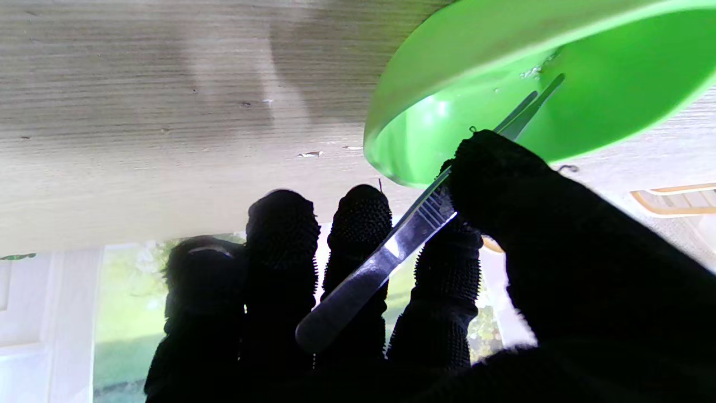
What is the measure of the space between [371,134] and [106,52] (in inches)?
3.37

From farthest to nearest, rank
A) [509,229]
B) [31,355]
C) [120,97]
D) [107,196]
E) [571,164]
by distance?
[31,355]
[571,164]
[107,196]
[120,97]
[509,229]

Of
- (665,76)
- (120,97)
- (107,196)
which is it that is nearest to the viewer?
(665,76)

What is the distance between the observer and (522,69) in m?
0.12

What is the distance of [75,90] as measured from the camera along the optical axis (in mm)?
108

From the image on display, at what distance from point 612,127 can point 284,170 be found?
172 millimetres

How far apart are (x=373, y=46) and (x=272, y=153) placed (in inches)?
3.70

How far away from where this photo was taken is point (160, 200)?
0.774ft

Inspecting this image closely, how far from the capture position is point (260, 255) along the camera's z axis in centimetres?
9.4

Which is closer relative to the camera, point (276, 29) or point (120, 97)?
point (276, 29)

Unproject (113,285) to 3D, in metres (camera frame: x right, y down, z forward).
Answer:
(-0.295, 0.105, 0.384)

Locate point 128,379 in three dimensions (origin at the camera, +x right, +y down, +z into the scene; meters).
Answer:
(-0.262, 0.213, 0.364)

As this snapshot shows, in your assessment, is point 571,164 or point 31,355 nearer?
point 571,164

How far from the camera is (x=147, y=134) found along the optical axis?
0.14 metres

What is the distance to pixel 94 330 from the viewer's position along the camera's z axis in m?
0.37

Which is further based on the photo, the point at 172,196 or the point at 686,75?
the point at 172,196

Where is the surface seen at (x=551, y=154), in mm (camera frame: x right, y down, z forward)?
(88, -21, 131)

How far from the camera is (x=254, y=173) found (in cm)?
20.8

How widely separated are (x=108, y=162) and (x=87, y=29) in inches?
3.96

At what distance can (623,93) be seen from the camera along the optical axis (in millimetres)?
103

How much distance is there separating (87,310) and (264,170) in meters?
0.35

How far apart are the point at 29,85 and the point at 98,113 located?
2.2 centimetres

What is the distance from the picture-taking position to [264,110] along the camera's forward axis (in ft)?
0.45
